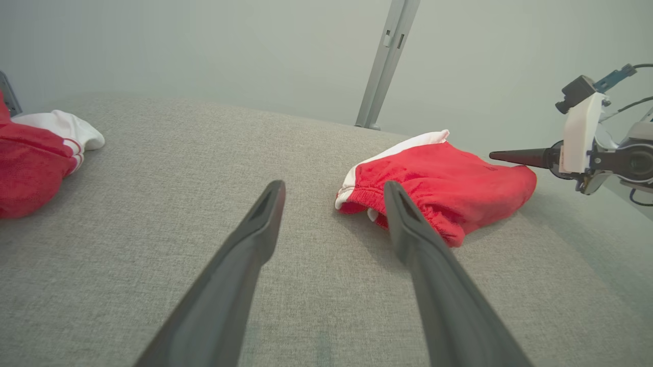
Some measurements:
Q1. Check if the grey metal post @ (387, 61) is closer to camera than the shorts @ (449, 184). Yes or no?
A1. no

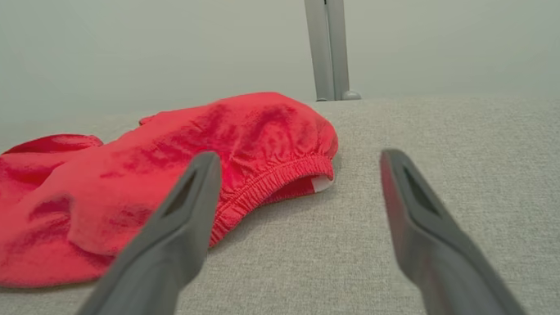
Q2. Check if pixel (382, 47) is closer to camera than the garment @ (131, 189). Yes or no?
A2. no

